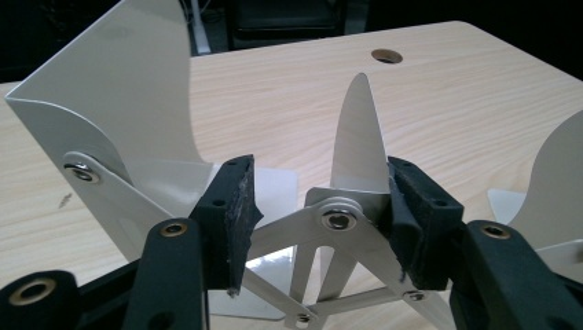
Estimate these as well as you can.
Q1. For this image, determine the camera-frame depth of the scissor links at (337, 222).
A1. 8.3 centimeters

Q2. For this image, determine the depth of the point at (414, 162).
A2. 31.3 centimeters

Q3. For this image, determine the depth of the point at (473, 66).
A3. 46.6 centimeters

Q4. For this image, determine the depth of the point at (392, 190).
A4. 8.6 centimeters

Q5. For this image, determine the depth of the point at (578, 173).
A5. 14.0 centimeters

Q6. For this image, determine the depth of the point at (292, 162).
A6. 30.3 centimeters

